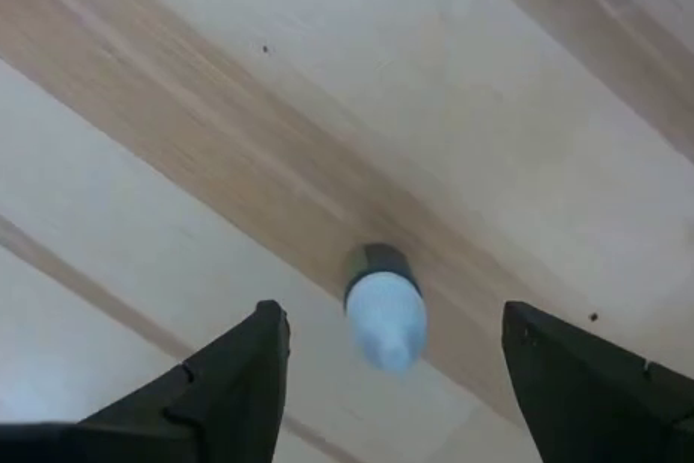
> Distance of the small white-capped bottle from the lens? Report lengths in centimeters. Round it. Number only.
10
